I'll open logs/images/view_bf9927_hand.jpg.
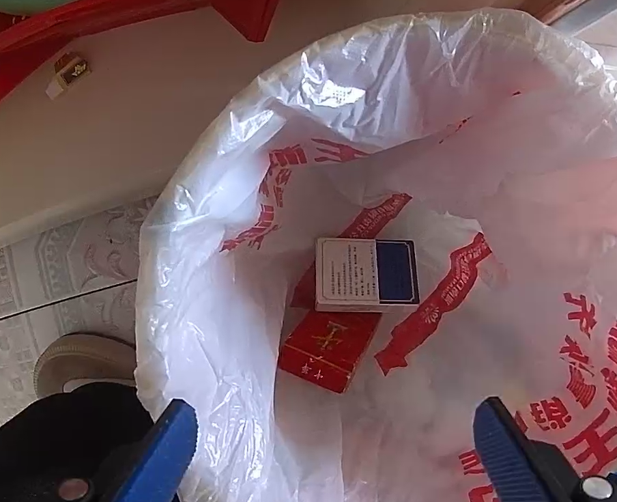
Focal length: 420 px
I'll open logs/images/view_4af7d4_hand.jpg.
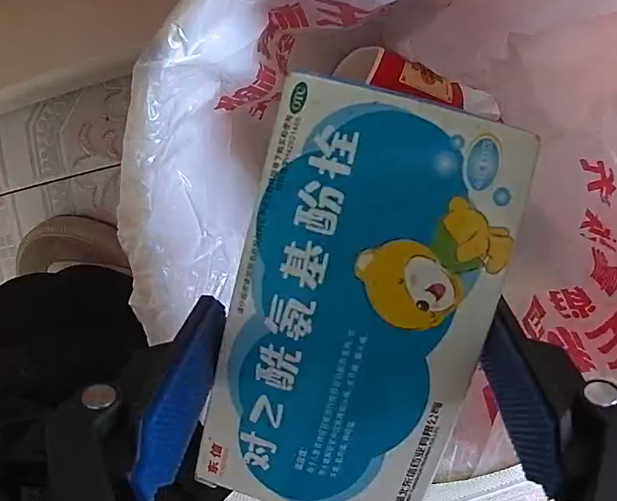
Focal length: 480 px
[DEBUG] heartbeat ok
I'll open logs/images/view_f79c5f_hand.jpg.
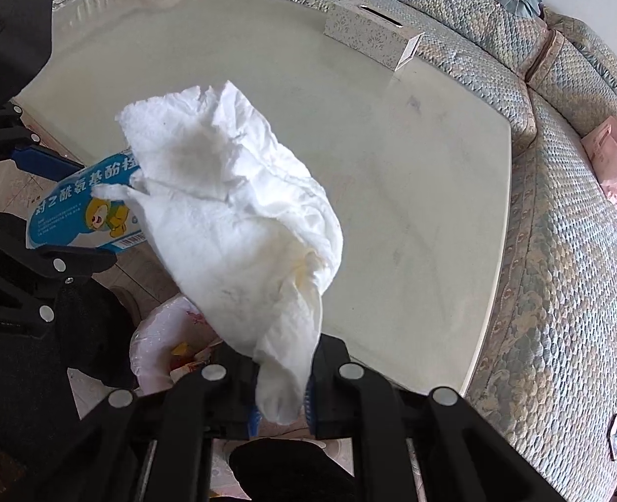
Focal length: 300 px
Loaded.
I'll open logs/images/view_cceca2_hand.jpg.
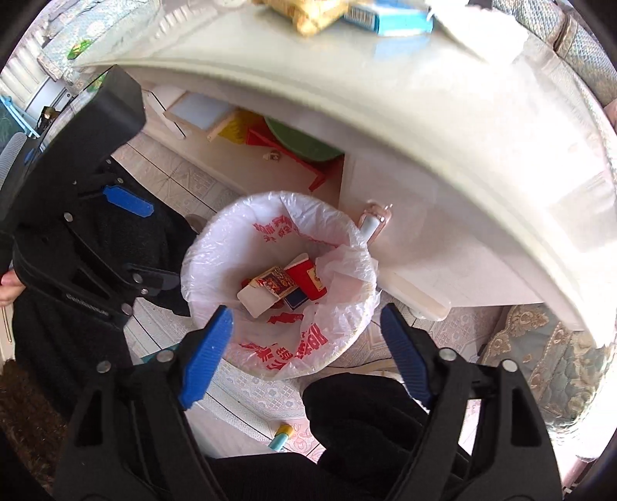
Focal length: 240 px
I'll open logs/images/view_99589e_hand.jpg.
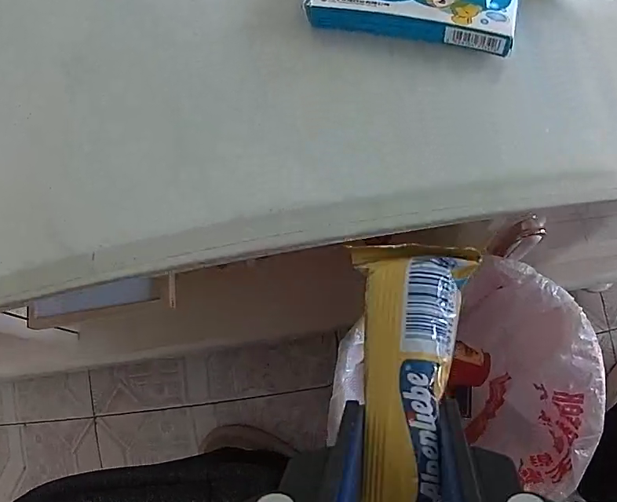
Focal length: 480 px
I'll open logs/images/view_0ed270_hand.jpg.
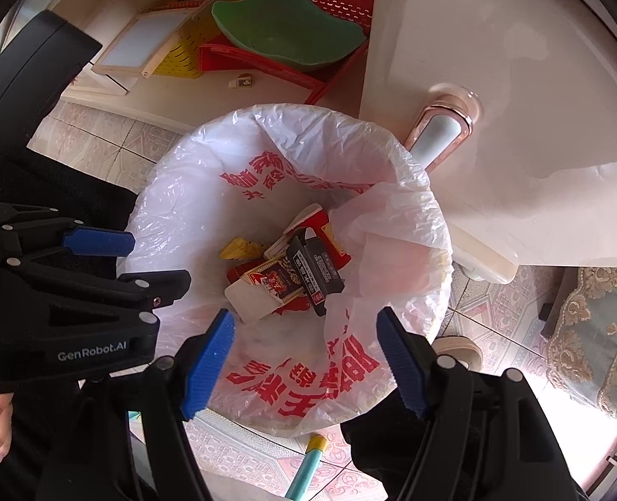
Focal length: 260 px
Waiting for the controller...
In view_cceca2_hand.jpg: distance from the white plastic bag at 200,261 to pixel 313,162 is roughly 26.3 cm
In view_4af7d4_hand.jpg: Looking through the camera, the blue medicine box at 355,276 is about 10.3 cm away.
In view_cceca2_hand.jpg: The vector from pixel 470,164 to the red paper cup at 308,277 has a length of 37.7 cm.
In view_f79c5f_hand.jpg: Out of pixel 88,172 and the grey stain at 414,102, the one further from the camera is the grey stain at 414,102.
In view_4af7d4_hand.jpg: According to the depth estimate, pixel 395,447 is 10.7 cm from the camera.
